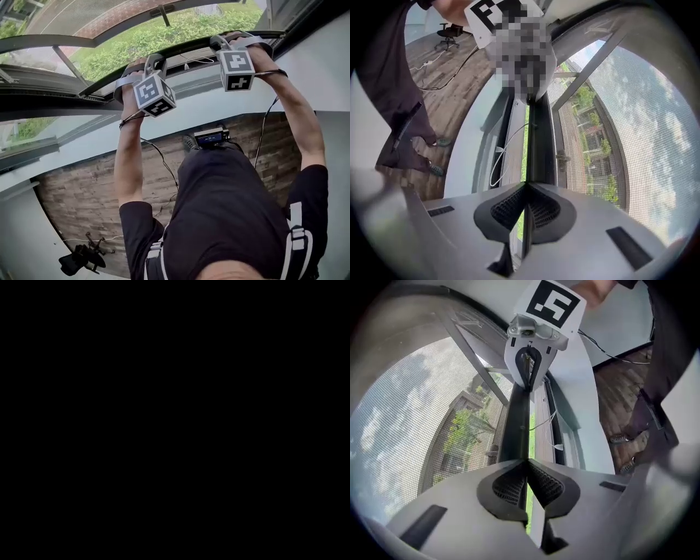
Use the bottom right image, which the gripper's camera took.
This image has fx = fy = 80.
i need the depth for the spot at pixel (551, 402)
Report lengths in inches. 14.7
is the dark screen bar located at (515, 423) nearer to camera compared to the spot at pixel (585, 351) Yes
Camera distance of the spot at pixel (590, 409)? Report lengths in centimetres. 68.7
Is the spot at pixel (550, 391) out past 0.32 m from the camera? Yes
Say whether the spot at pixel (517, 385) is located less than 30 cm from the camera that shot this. Yes
